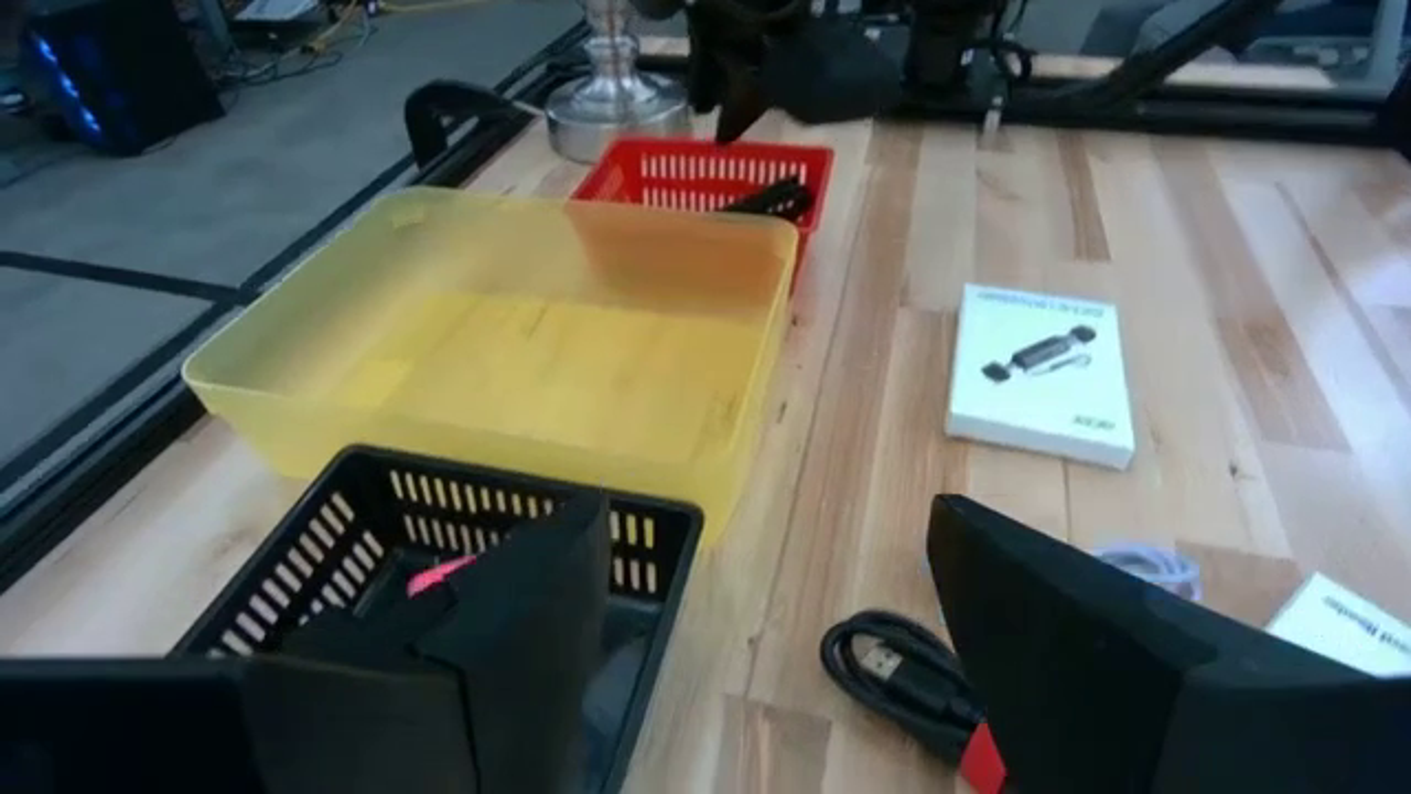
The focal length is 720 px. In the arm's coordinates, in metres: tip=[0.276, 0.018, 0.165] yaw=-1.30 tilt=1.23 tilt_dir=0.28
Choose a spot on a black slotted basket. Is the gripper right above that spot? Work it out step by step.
Black slotted basket: at (400, 510)
Where the gripper would land: below the image
Offset right in the image ≈ -0.143 m
Offset up in the image ≈ 0.130 m
Image right, in the arm's axes = (cos(yaw), sin(yaw)) = (cos(-1.30), sin(-1.30)) = (0.267, -0.964)
Image up, in the arm's axes = (-sin(yaw), cos(yaw)) = (0.964, 0.267)
Move = offset right × image right + offset up × image up = -0.143 × (0.267, -0.964) + 0.130 × (0.964, 0.267) = (0.087, 0.173) m
Goal = tip + move = (0.276, 0.018) + (0.087, 0.173) = (0.363, 0.191) m
Distance to move = √(0.087² + 0.173²) = 0.194 m
Lined up (within 0.02 m)? 0.194 ≥ 0.02, so no
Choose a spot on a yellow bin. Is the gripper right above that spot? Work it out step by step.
Yellow bin: at (541, 338)
Where the gripper would land: below the image
Offset right in the image ≈ -0.114 m
Offset up in the image ≈ 0.282 m
Image right, in the arm's axes = (cos(yaw), sin(yaw)) = (cos(-1.30), sin(-1.30)) = (0.267, -0.964)
Image up, in the arm's axes = (-sin(yaw), cos(yaw)) = (0.964, 0.267)
Move = offset right × image right + offset up × image up = -0.114 × (0.267, -0.964) + 0.282 × (0.964, 0.267) = (0.241, 0.185) m
Goal = tip + move = (0.276, 0.018) + (0.241, 0.185) = (0.517, 0.203) m
Distance to move = √(0.241² + 0.185²) = 0.304 m
Lined up (within 0.02 m)? 0.304 ≥ 0.02, so no
